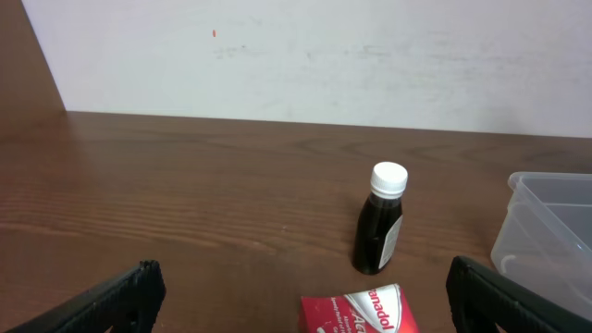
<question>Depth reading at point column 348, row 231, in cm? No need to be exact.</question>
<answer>roughly 35 cm</answer>
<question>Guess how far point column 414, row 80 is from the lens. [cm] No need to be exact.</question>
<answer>roughly 54 cm</answer>
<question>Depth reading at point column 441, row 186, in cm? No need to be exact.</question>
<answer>roughly 43 cm</answer>
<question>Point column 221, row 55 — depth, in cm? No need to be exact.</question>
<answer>roughly 55 cm</answer>
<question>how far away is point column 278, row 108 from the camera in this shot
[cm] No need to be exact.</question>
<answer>roughly 60 cm</answer>
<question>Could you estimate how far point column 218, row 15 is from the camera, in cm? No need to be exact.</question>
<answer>roughly 51 cm</answer>
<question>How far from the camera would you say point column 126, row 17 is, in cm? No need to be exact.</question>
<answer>roughly 53 cm</answer>
